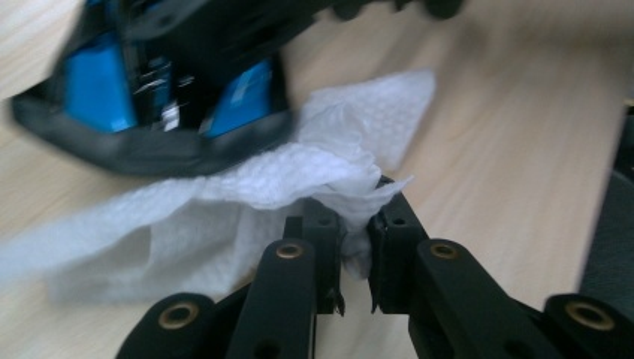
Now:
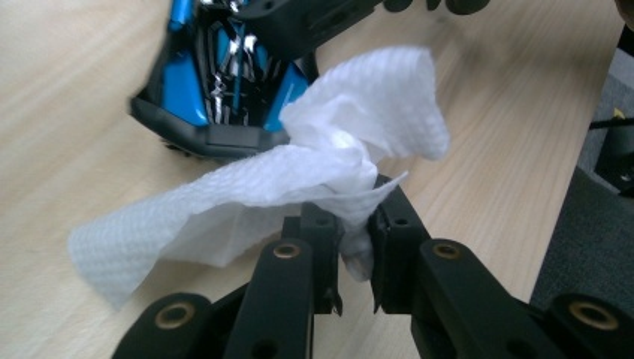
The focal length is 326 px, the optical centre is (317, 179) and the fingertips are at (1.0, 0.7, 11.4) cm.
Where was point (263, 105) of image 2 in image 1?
[208, 103]
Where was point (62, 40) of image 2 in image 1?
out of view
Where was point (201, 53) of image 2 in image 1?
[129, 40]
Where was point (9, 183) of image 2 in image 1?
out of view
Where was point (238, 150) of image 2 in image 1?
[169, 160]
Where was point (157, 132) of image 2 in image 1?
[51, 143]
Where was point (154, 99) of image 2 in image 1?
[56, 96]
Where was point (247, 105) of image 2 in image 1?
[186, 103]
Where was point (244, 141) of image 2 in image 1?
[176, 149]
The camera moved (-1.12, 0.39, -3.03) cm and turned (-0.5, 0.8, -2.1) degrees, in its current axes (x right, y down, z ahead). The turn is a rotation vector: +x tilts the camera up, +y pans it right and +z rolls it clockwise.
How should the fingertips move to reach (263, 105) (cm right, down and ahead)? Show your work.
Match in image 1: (208, 103)
Lens distortion: small
Without the rotation = (208, 103) rotated by (0.5, -0.8, 2.1) degrees = (206, 96)
Disparity in x = 206 - 263 = -57 px
Pixels from centre = 206 - 317 = -111 px
Depth = (focal length × move right - pixels from centre × move ahead) / disparity = (326 × (-1.12) - (-111) × (-3.03)) / (-57) = (-365.12 - 336.33) / (-57) = -701.45 / (-57) = 12.3 cm
Right of the camera = (x - centre x) × depth / focal length = (263 - 317) × 12.3 / 326 = -2.0 cm
Down from the camera = (y - centre y) × depth / focal length = (105 - 179) × 12.3 / 326 = -2.8 cm
Offset = (right, down, depth) - fingertips = (-2.0, -2.8, 12.3) - (1.0, 0.7, 11.4) = (-3.0, -3.5, 0.9) cm
Between the fingers? no
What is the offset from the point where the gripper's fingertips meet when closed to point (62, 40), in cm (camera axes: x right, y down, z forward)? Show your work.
Match in image 1: out of view, so can't triangulate
Depth by eye ≈ 14.4 cm
Right of the camera ≈ -11.4 cm
Down from the camera ≈ -6.3 cm
Offset = (right, down, depth) - fingertips = (-11.4, -6.3, 14.4) - (1.0, 0.7, 11.4) = (-12.4, -7.0, 3.0) cm
Between the fingers? no
